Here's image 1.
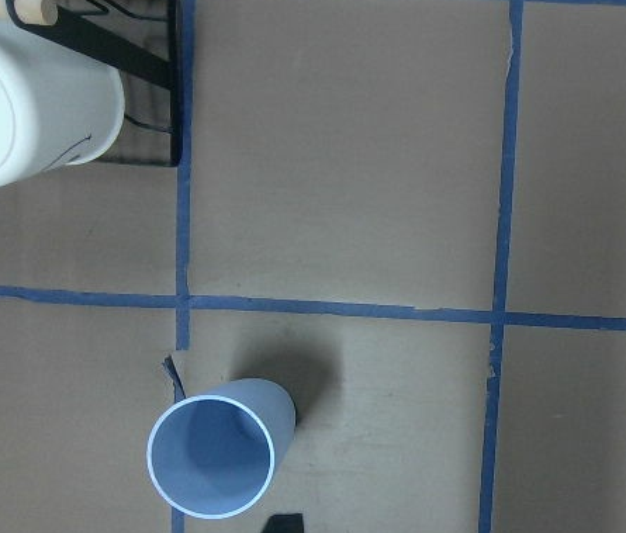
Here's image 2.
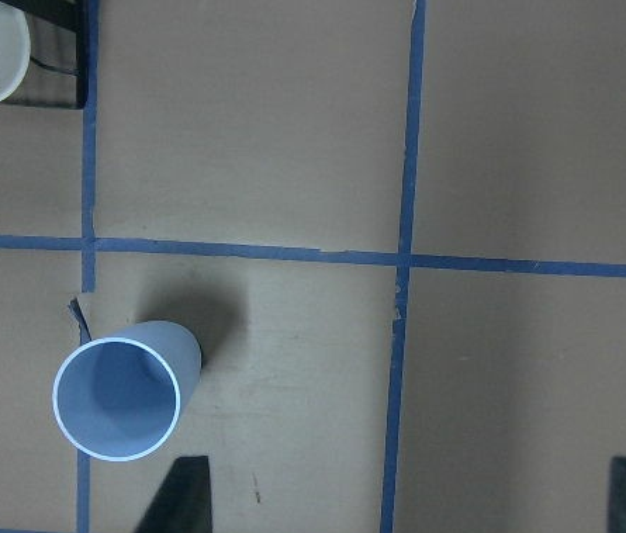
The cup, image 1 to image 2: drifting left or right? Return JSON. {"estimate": "left"}
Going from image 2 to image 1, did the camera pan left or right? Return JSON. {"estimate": "left"}
